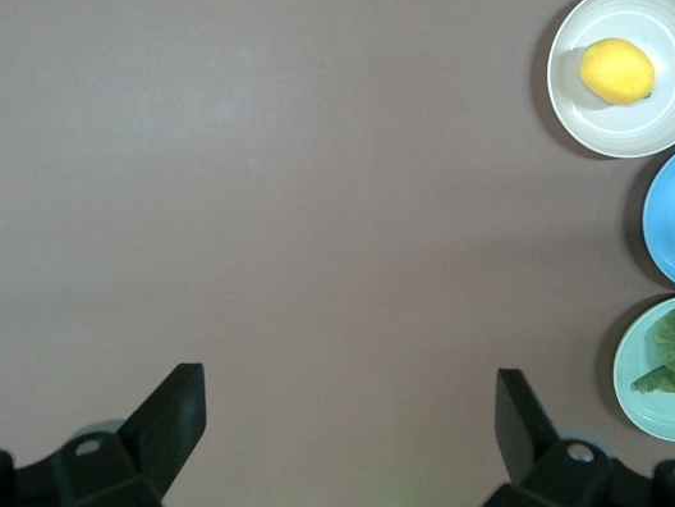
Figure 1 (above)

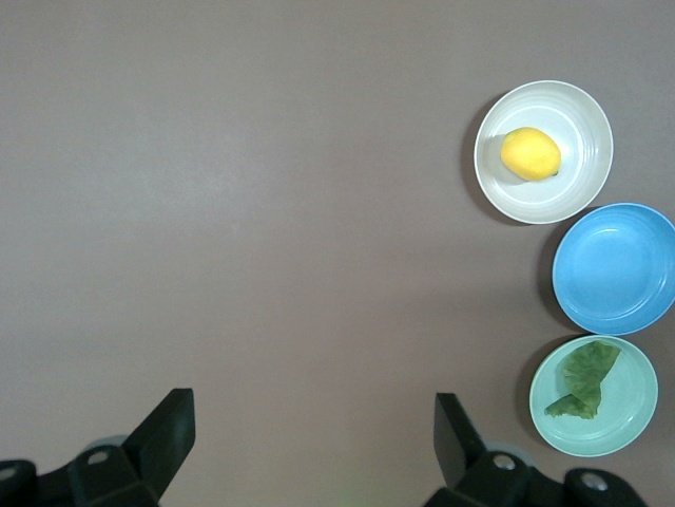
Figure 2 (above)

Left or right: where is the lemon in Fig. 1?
right

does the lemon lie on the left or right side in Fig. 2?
right

